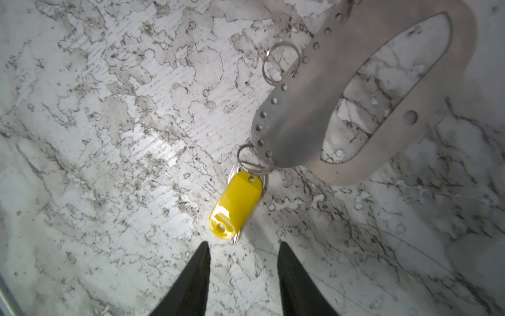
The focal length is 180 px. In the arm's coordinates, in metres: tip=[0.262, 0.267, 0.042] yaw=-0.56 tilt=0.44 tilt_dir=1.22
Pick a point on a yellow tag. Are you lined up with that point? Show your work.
Yellow tag: at (241, 195)
Where the gripper would land: (247, 226)
Error right in the image ≈ -0.004 m
Error up in the image ≈ 0.023 m
Image right, in the arm's axes = (cos(yaw), sin(yaw)) = (cos(-0.56), sin(-0.56)) = (0.847, -0.531)
Image up, in the arm's axes = (-sin(yaw), cos(yaw)) = (0.531, 0.847)
Move = error right × image right + error up × image up = -0.004 × (0.847, -0.531) + 0.023 × (0.531, 0.847) = (0.009, 0.022) m
New position = tip + move = (0.262, 0.267) + (0.009, 0.022) = (0.271, 0.289) m
Distance to move = √(0.009² + 0.022²) = 0.024 m
Lined up (within 0.02 m)? 0.024 ≥ 0.02, so no
